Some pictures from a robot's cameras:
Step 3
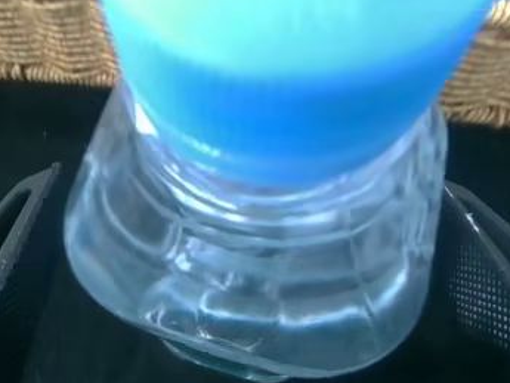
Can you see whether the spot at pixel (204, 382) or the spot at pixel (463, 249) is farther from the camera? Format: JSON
{"estimate": "spot at pixel (204, 382)"}

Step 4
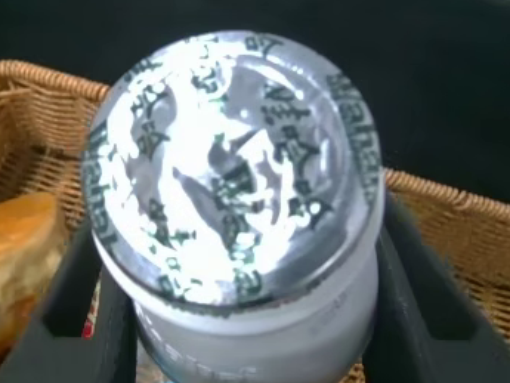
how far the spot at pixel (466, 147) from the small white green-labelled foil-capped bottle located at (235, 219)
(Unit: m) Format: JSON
{"estimate_m": 0.349}

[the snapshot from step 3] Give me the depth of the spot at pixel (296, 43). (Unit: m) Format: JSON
{"estimate_m": 0.060}

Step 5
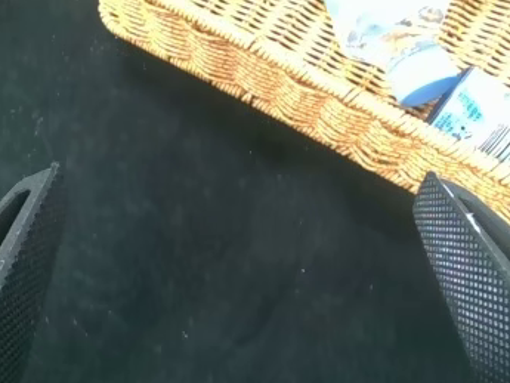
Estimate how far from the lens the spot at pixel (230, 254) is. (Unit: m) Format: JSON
{"estimate_m": 0.281}

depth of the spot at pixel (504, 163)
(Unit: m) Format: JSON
{"estimate_m": 0.228}

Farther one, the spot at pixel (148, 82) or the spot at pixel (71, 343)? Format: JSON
{"estimate": "spot at pixel (148, 82)"}

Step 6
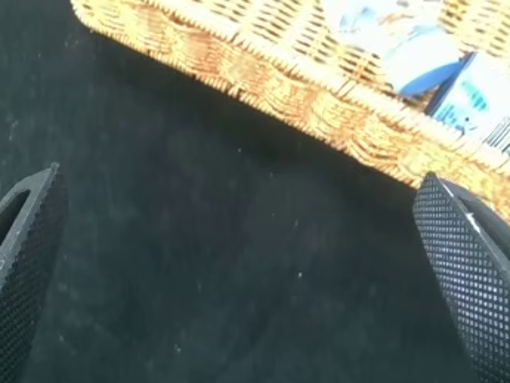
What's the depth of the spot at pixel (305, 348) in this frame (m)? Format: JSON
{"estimate_m": 0.252}

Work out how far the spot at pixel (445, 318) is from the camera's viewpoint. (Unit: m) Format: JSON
{"estimate_m": 0.258}

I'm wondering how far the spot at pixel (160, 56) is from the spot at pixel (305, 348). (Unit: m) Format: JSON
{"estimate_m": 0.186}

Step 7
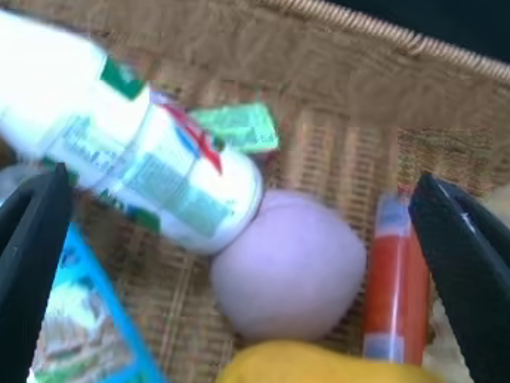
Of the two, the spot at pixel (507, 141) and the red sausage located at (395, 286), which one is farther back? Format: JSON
{"estimate": "spot at pixel (507, 141)"}

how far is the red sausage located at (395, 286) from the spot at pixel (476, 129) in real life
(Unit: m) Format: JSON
{"estimate_m": 0.125}

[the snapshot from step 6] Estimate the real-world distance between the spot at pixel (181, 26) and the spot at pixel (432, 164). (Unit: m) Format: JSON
{"estimate_m": 0.140}

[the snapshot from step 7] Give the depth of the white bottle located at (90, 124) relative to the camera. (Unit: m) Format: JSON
{"estimate_m": 0.151}

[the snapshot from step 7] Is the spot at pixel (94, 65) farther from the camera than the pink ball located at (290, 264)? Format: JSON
{"estimate": false}

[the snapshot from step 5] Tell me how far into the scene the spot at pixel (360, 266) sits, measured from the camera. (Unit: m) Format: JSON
{"estimate_m": 0.281}

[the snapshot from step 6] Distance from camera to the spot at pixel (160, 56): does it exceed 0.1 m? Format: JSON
{"estimate": true}

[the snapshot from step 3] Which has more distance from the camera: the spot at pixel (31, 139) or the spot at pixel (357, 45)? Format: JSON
{"estimate": "spot at pixel (31, 139)"}

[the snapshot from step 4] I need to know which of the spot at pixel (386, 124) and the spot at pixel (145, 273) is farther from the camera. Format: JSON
{"estimate": "spot at pixel (386, 124)"}

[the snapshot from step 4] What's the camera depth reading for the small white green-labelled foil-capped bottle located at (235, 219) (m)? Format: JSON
{"estimate_m": 0.060}

